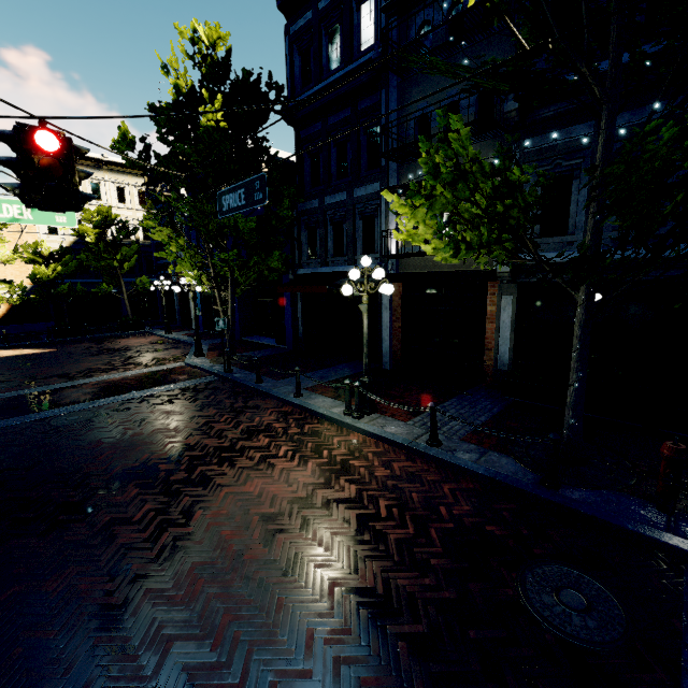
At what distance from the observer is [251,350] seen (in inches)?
643

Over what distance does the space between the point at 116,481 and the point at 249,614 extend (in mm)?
3852

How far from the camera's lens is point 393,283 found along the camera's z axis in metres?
11.9

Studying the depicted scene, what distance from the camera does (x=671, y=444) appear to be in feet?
14.8

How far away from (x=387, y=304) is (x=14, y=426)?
424 inches

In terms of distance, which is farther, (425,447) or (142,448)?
(142,448)

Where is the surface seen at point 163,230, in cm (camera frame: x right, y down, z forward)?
(-689, -434, 1316)

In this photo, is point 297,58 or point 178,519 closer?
point 178,519

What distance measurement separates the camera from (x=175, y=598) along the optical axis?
145 inches

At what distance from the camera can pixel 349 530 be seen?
4.63 meters

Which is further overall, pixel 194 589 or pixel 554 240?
pixel 554 240

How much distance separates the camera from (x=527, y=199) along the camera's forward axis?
4406 millimetres

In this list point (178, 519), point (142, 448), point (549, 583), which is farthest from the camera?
point (142, 448)

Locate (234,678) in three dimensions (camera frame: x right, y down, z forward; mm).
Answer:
(-928, 2848, 2926)

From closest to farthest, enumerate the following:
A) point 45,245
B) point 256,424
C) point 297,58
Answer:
1. point 256,424
2. point 297,58
3. point 45,245

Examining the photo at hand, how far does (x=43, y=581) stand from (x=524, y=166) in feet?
29.6

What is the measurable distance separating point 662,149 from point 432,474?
5.04 meters

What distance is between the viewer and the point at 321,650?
10.3ft

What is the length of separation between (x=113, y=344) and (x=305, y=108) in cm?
1615

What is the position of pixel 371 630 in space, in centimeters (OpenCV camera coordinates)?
(26, 275, 330)

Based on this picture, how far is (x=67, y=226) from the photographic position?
7395 mm

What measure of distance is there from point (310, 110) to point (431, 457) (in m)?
13.8

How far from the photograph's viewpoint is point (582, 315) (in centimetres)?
550
